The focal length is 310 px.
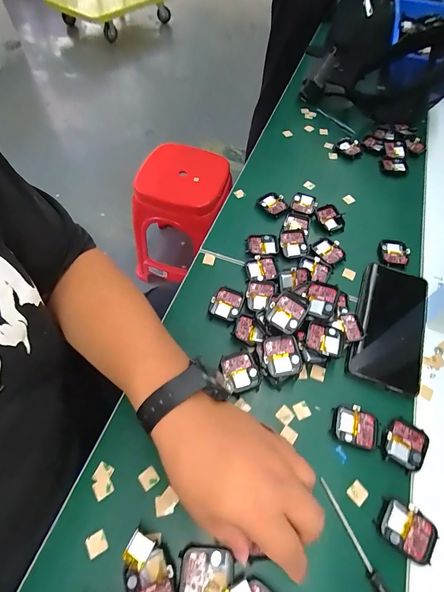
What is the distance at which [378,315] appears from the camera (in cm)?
49.1

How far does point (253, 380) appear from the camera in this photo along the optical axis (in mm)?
345

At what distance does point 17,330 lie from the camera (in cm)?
24.7

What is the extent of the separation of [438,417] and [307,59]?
2.709 ft

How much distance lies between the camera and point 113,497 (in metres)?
0.29

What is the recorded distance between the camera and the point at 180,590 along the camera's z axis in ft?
0.83

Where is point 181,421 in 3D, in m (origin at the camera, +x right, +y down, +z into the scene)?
(-0.030, 0.093, 0.234)

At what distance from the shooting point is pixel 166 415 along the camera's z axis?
0.770ft

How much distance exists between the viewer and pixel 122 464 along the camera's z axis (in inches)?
11.90

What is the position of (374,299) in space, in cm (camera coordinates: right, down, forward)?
(23.1, 0.5, 47.7)

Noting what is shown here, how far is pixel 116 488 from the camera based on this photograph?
293 millimetres

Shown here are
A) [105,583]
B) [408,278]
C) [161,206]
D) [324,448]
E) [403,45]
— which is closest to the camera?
[105,583]

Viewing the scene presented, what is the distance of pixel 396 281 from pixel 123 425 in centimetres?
38.6

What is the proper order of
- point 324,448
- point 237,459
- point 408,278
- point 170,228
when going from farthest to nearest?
point 170,228 > point 408,278 > point 324,448 > point 237,459

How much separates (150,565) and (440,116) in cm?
84.4

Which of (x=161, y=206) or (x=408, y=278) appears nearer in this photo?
(x=408, y=278)

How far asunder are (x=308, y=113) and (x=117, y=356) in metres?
0.61

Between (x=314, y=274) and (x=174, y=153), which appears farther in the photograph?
(x=174, y=153)

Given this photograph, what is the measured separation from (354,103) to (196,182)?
19.22 inches

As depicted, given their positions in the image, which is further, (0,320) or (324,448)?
(324,448)

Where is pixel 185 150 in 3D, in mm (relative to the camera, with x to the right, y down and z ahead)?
(-117, -458, 990)

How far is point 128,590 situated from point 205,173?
0.94 metres

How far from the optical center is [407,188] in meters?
0.55
